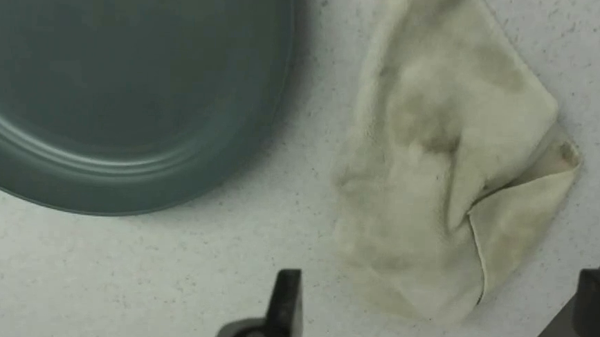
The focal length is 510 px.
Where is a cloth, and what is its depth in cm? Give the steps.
Pixel: (433, 158)
Opposite edges: (420, 317), (495, 19)
Span in the image = √((495 − 420)² + (317 − 19)²) = 307 px
Physical span ≈ 19.4 cm
Distance from the camera = focal length × physical span / span in the image = 510 × 19.4 / 307 = 32.2 cm
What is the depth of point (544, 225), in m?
0.333
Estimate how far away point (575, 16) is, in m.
0.284
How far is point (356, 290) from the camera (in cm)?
38.5
